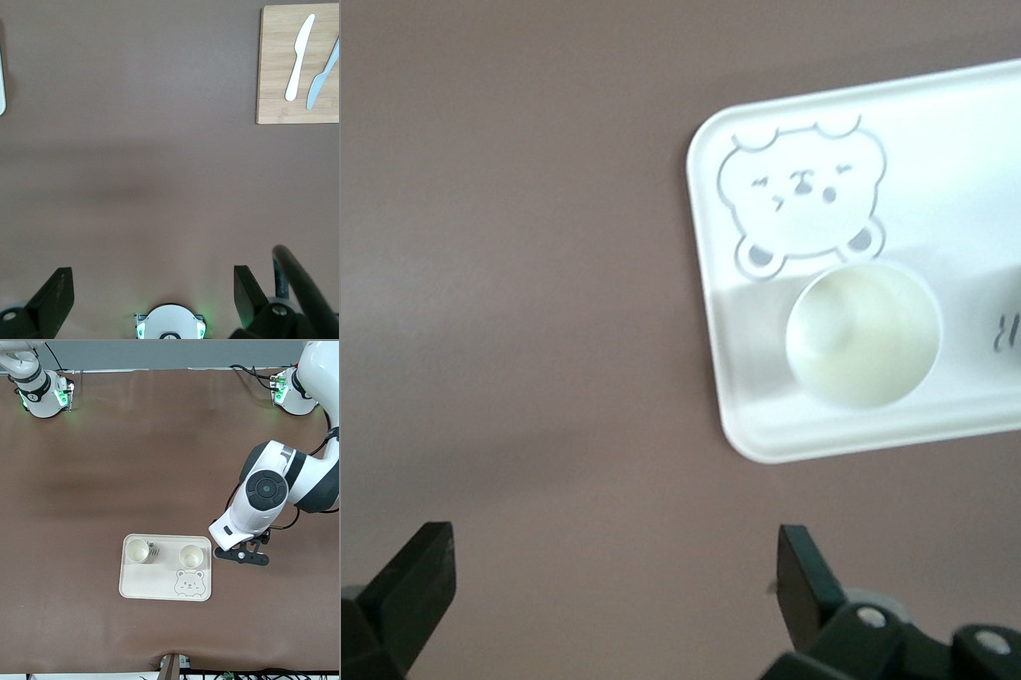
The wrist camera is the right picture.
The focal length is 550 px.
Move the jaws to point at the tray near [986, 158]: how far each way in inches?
right: 8.5, up: 6.4

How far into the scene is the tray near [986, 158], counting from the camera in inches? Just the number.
13.1

